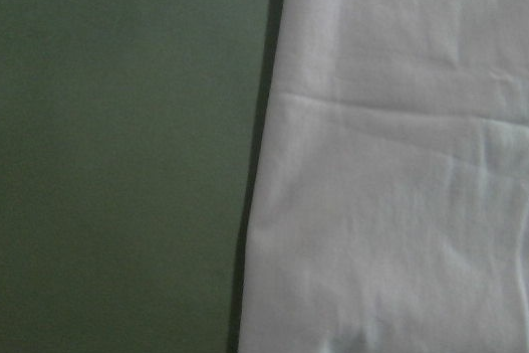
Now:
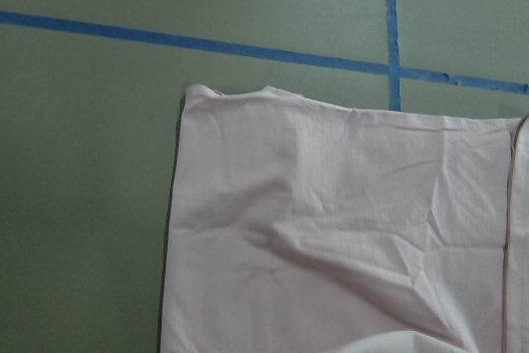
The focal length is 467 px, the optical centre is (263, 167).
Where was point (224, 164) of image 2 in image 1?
out of view
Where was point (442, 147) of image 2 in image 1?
out of view
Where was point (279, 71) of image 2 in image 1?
out of view
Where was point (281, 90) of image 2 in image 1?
out of view
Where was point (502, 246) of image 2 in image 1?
out of view
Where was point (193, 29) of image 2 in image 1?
out of view
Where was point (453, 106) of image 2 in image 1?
out of view
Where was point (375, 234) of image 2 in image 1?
out of view
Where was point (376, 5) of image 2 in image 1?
out of view
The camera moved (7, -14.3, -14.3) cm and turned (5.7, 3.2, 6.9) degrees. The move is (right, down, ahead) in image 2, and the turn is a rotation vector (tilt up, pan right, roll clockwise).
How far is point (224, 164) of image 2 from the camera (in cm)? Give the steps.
Match in image 1: out of view, so can't triangulate
Depth ≈ 35.1 cm
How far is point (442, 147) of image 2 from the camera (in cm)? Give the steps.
Match in image 1: out of view, so can't triangulate
Depth ≈ 38.7 cm
